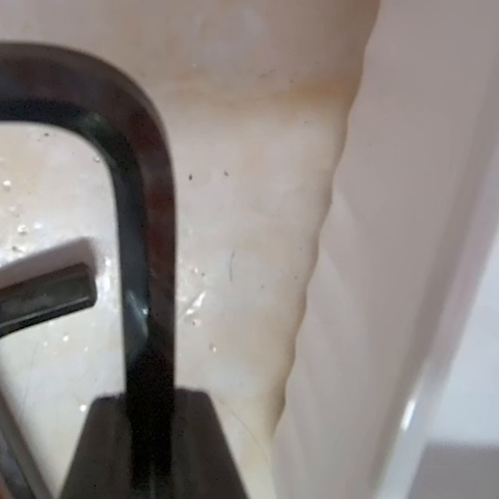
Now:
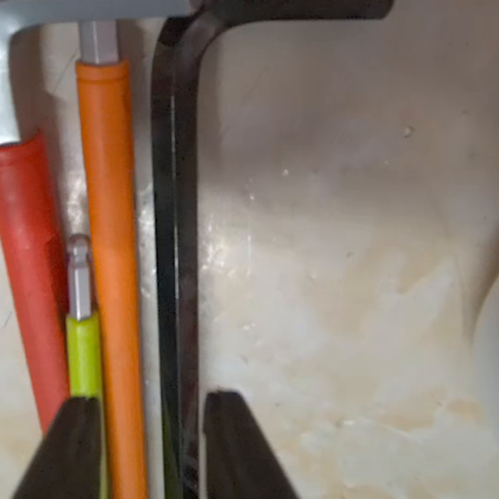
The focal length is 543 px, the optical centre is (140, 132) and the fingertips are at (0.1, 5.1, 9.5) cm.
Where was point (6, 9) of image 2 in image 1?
out of view
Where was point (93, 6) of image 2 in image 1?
out of view
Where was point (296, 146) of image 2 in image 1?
[85, 384]
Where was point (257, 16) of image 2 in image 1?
[5, 332]
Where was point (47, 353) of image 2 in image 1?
out of view
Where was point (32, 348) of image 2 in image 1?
out of view
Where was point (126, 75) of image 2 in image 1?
out of view
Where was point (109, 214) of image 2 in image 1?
out of view
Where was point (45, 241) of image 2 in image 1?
out of view
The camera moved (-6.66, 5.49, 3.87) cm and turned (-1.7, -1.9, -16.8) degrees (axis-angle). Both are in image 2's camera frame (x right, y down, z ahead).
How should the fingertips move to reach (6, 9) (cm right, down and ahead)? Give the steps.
Same point in image 1: out of view, so can't triangulate
Depth by eye ≈ 10.2 cm
Right of the camera = (x - centre x) * depth / focal length = (6 - 140) * 10.2 / 543 = -2.5 cm
Down from the camera = (y - centre y) * depth / focal length = (9 - 132) * 10.2 / 543 = -2.3 cm
Offset = (right, down, depth) - fingertips = (-2.5, -2.3, 10.2) - (0.1, 5.1, 9.5) = (-2.6, -7.4, 0.7) cm
Would closing now pinch that exact spot? no
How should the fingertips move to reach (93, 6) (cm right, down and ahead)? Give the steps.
Same point in image 1: out of view, so can't triangulate
Depth by eye ≈ 9.6 cm
Right of the camera = (x - centre x) * depth / focal length = (93 - 140) * 9.6 / 543 = -0.8 cm
Down from the camera = (y - centre y) * depth / focal length = (6 - 132) * 9.6 / 543 = -2.2 cm
Offset = (right, down, depth) - fingertips = (-0.8, -2.2, 9.6) - (0.1, 5.1, 9.5) = (-0.9, -7.3, 0.1) cm
Would closing now pinch that exact spot? no
